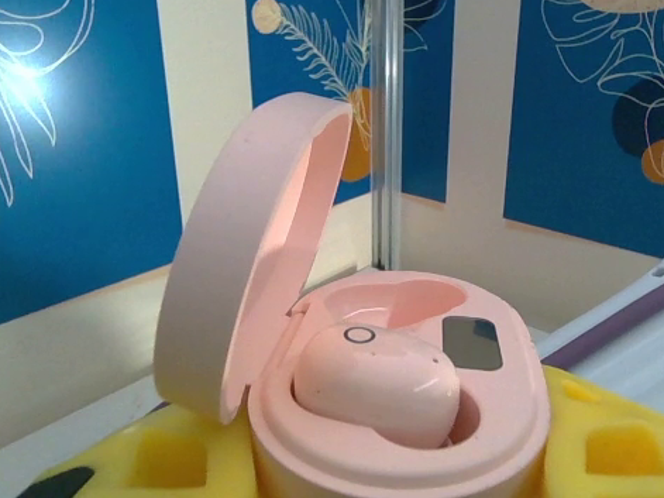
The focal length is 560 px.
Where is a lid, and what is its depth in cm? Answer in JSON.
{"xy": [247, 249], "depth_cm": 5.9}
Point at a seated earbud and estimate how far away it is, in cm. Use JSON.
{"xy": [385, 381], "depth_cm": 6.6}
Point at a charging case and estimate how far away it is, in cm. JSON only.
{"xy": [375, 488], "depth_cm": 5.8}
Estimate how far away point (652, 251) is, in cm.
76.4
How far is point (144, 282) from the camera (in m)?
0.697
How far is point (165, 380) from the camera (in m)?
0.063
